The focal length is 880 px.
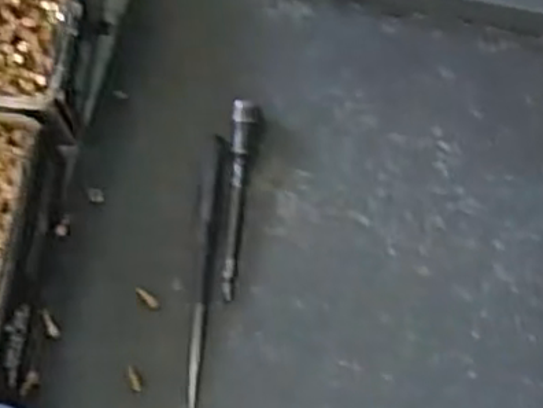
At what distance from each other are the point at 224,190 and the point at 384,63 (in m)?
0.14

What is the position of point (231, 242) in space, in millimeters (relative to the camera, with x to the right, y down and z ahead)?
(-25, 24, 560)

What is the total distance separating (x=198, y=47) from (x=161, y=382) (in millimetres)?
234

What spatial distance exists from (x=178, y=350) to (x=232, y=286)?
51 millimetres

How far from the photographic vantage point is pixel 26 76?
0.61 m

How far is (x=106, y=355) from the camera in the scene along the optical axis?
546 millimetres

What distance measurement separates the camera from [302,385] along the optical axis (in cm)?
52.4

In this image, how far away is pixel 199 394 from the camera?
0.53 m

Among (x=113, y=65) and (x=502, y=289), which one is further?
(x=113, y=65)

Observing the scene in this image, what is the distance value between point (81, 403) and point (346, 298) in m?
0.17

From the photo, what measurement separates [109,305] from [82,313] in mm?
16

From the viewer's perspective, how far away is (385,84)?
1.976 feet

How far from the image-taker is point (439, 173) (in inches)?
22.46

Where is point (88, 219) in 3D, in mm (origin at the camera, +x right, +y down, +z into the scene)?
(-116, 10, 584)

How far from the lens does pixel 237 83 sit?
2.006 feet

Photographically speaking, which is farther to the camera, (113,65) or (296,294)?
(113,65)

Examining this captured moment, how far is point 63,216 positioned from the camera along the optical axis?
58.2 cm

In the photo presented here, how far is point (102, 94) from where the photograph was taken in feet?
2.02

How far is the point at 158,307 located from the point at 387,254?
0.481 feet

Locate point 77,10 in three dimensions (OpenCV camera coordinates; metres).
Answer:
(-0.121, -0.122, 0.584)
